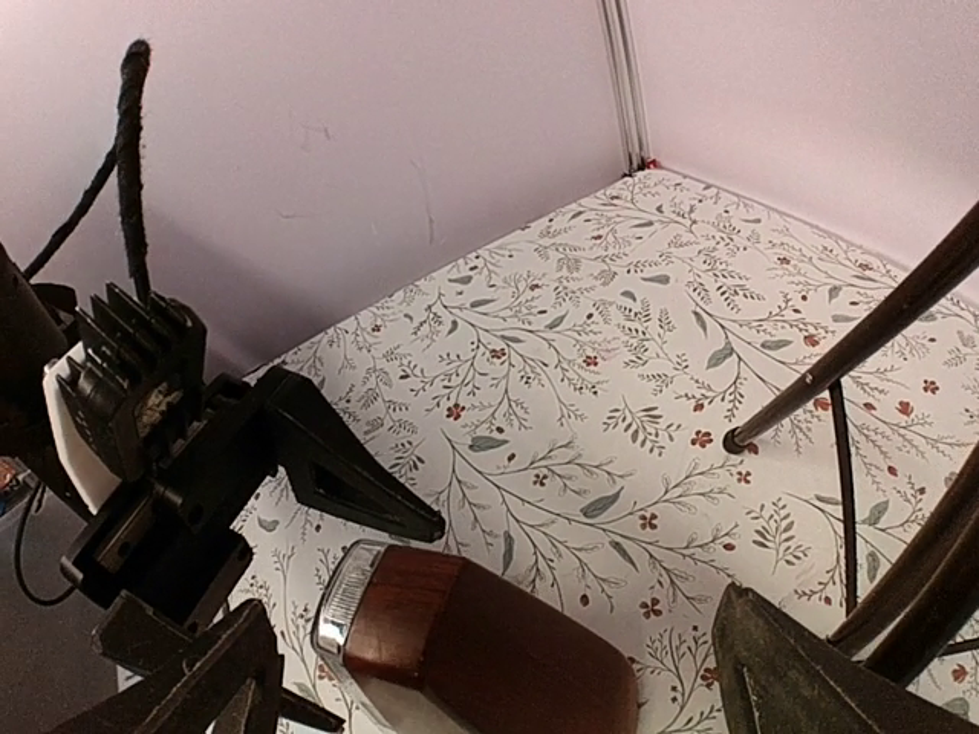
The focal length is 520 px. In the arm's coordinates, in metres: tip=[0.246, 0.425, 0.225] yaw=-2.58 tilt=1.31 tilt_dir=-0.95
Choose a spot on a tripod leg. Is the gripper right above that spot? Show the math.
Tripod leg: pixel (903, 306)
Where the gripper would land: (556, 701)
Error right in the image ~ 0.135 m
Error up in the image ~ 0.072 m
Image right, in the arm's axes = (cos(yaw), sin(yaw)) = (cos(-2.58), sin(-2.58)) = (-0.846, -0.533)
Image up, in the arm's axes = (-sin(yaw), cos(yaw)) = (0.533, -0.846)
Move = error right * image right + error up * image up = 0.135 * (-0.846, -0.533) + 0.072 * (0.533, -0.846) = (-0.076, -0.133) m
New position = tip + move = (0.246, 0.425) + (-0.076, -0.133) = (0.170, 0.292) m
Distance to move = sqrt((-0.076)**2 + (-0.133)**2) = 0.153 m
Lined up (within 0.02 m)? 0.153 >= 0.02, so no
